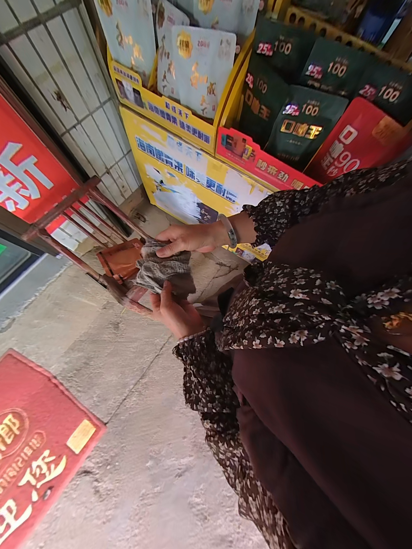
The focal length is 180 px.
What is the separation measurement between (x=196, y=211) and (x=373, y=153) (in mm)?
752

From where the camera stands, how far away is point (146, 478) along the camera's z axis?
963 millimetres

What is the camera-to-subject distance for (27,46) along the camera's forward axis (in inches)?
19.86

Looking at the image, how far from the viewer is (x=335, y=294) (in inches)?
5.38

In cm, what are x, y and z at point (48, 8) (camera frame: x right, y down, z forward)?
(-42.6, -72.0, 49.0)

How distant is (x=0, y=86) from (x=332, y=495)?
0.97 meters

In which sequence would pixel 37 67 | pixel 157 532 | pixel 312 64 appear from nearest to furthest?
pixel 312 64 < pixel 37 67 < pixel 157 532

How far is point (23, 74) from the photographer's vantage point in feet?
1.74

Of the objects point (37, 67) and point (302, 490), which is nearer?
point (302, 490)

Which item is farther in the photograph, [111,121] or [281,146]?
[111,121]

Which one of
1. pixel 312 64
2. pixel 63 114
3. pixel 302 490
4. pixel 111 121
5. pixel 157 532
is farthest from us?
pixel 157 532

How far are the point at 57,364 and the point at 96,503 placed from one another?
73.5cm

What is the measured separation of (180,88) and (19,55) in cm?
44.6

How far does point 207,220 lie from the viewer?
1054 millimetres

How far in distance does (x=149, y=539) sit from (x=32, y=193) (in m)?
1.73

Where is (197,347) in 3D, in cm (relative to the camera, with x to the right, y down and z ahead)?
(-1.4, 11.8, 29.6)

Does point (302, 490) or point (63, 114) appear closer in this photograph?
point (302, 490)

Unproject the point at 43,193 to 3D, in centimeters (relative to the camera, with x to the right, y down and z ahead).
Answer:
(-68.1, -34.2, 76.2)

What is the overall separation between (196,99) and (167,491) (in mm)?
1739

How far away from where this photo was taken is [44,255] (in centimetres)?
107.6

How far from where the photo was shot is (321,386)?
4.97 inches

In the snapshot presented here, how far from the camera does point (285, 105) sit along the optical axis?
1.488 feet

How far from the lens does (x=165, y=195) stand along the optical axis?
1079 millimetres
